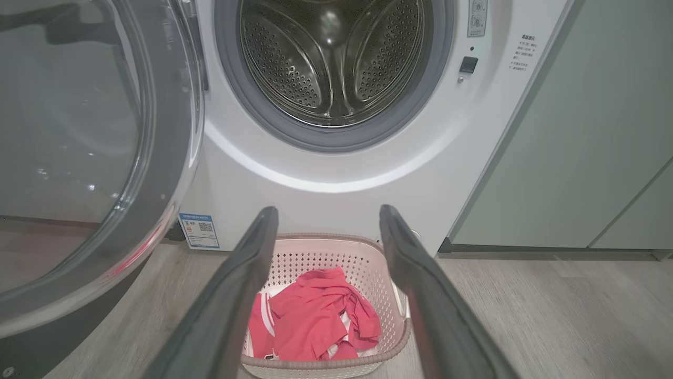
Depth estimate for the cream basket at (363,253), please. (in centimetres) A rough figure will do. -> approximately 56 cm
Say the depth of the white washing machine at (336,179). (in centimetres) A rough figure will do. -> approximately 53 cm
Tell me which of the point at (413,189) and the red clothes at (315,316) sits nearer to the lens. -> the red clothes at (315,316)
How far would I have to move to get from the point at (608,105) to the cream basket at (363,253) in a straight line? (in centimetres) A rough figure will do. -> approximately 54 cm
How far does the camera sit from the point at (230,107)? (in centimetres) A rough figure will do. -> approximately 43 cm
I'm trying to figure out how much farther back the point at (464,148) is than the point at (342,62). Any idea? (in centimetres) A rough figure will do. -> approximately 6 cm
